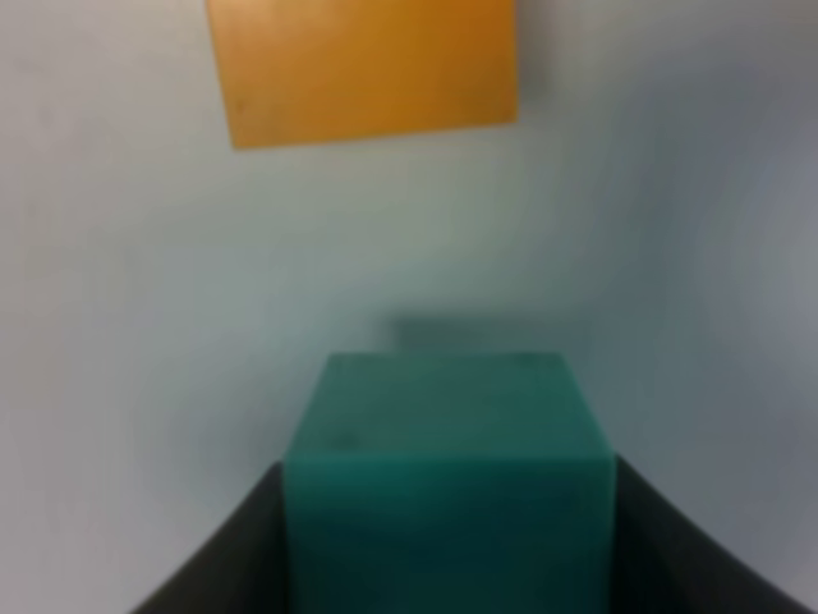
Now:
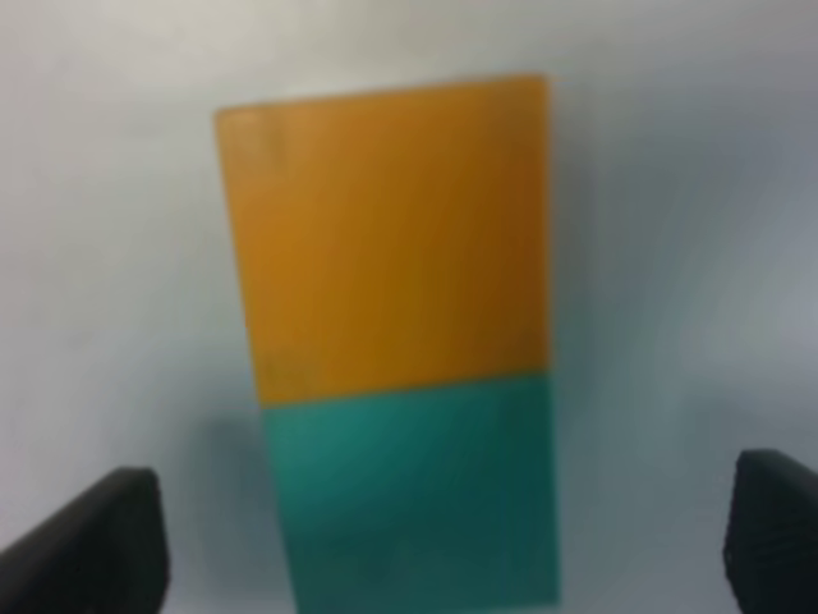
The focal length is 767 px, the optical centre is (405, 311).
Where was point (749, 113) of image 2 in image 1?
out of view
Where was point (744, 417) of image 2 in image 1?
[734, 225]
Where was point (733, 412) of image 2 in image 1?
[722, 220]
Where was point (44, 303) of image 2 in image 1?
[38, 92]
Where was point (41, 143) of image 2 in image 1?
out of view
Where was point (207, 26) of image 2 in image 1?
out of view
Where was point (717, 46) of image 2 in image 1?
out of view
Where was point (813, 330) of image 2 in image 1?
[808, 133]
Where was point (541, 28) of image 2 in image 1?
out of view
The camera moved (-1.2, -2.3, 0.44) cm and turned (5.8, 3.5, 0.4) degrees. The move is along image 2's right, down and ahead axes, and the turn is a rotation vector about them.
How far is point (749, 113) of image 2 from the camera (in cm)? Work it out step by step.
Match in image 1: out of view, so can't triangulate
Depth ≈ 13.8 cm
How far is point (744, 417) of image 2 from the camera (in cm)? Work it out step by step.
Match in image 1: (734, 225)
Lens distortion: small
Corrected for the turn = (734, 225) rotated by (-5.8, -3.5, -0.4) degrees = (678, 302)
Shift in y = 302 - 417 = -115 px
Pixels from centre = 302 - 311 = -9 px
Depth = (focal length * move down - pixels from centre * move ahead) / shift = (767 * (-2.3) - (-9) * 0.44) / (-115) = (-1764.1 - (-3.96)) / (-115) = -1760.14 / (-115) = 15.3 cm
